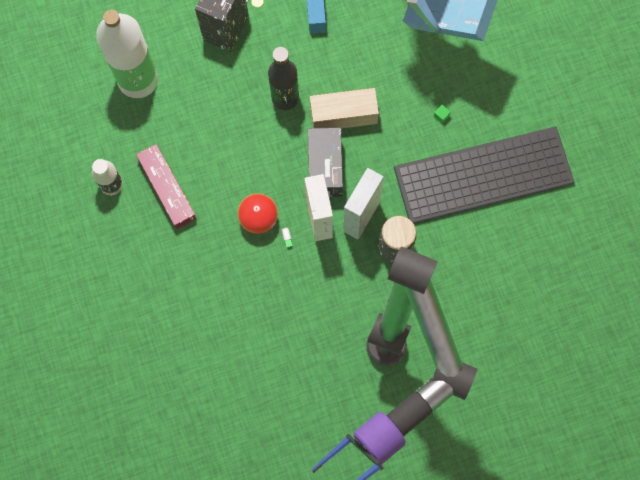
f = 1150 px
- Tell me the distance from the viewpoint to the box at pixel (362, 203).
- 7.3 feet
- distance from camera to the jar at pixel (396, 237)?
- 7.4 feet
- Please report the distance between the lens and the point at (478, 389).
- 7.6 feet
